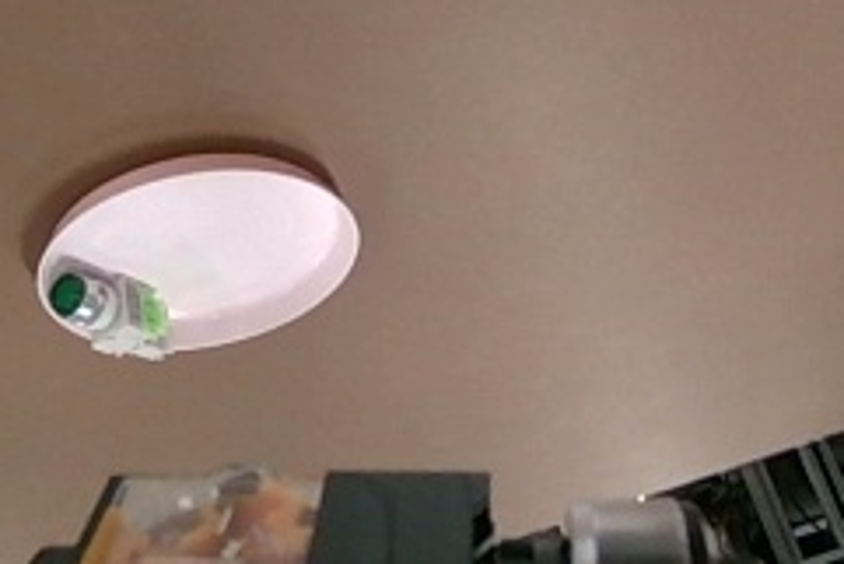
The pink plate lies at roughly 78.4 cm from the camera.
